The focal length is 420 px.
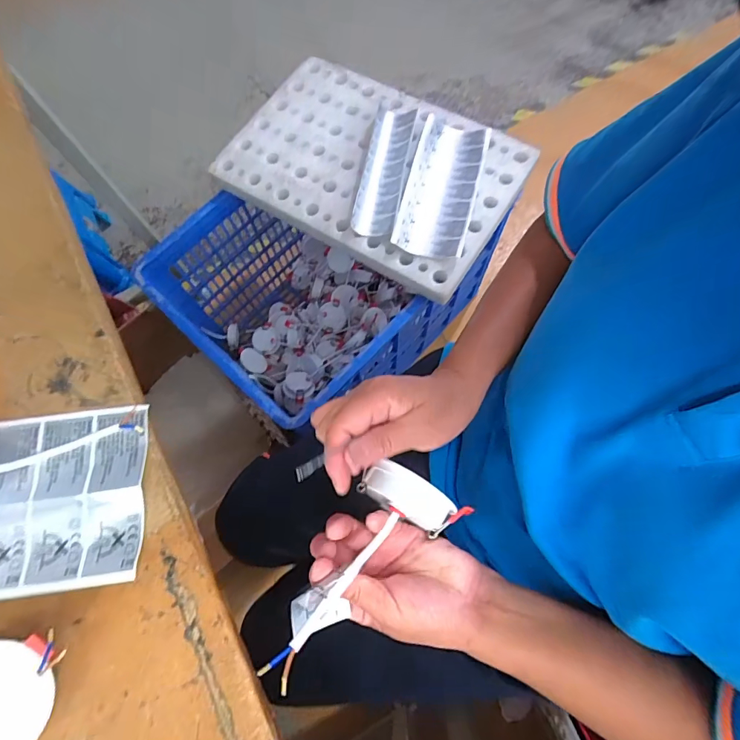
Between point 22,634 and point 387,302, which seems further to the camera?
point 387,302

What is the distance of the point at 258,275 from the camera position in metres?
1.127

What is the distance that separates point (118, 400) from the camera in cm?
34.2

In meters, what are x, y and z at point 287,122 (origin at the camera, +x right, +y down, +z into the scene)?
(-0.170, -0.513, 0.873)

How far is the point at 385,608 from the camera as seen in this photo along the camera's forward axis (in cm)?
27.2

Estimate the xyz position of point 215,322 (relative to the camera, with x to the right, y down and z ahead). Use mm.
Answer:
(-403, -123, 1101)

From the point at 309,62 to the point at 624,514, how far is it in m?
1.058

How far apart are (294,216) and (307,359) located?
1.068 feet

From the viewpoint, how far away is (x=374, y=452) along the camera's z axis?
26.7 centimetres

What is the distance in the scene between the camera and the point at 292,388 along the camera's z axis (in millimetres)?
970

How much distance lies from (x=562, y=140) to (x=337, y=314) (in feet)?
3.615

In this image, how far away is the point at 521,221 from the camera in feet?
4.167

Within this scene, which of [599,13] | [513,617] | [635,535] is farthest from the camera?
[599,13]

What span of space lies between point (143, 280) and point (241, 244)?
25.7cm

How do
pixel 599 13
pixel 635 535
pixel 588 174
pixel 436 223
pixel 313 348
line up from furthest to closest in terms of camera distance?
pixel 599 13 > pixel 313 348 > pixel 436 223 > pixel 588 174 > pixel 635 535

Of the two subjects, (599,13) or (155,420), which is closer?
(155,420)

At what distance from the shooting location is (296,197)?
0.812 meters

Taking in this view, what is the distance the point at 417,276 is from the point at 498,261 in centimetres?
63.9

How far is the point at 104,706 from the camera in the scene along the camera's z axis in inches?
10.93

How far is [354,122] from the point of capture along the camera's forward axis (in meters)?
0.869

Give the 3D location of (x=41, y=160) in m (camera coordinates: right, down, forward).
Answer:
(-0.319, -0.204, 0.409)

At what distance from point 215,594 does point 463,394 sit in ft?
0.737

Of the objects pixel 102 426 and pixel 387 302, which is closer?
pixel 102 426
